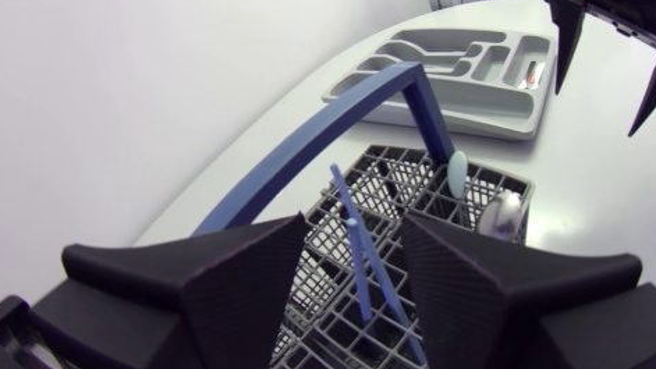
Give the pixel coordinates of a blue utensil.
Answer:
(357, 255)

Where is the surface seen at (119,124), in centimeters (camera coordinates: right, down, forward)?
(-42.4, -10.2, 52.7)

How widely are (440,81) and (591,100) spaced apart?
0.241 meters

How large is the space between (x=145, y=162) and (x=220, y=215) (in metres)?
0.587

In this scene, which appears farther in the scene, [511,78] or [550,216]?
[511,78]

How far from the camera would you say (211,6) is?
1.938 ft

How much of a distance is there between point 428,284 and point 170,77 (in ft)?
2.182

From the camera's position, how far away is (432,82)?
0.455 meters

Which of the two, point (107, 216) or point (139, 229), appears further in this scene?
point (139, 229)

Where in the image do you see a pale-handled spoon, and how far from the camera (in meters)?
[458, 173], 0.193 meters

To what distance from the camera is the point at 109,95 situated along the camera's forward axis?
1.630ft

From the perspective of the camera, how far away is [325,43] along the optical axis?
2.750ft

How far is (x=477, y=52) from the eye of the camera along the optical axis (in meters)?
0.478

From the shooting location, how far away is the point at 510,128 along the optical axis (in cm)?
32.7

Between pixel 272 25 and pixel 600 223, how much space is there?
775 mm

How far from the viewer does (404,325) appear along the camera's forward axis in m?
0.156

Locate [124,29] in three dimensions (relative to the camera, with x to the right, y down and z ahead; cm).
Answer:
(-41.7, -28.4, 47.8)

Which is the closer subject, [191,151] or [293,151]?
[293,151]

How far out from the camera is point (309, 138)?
133mm
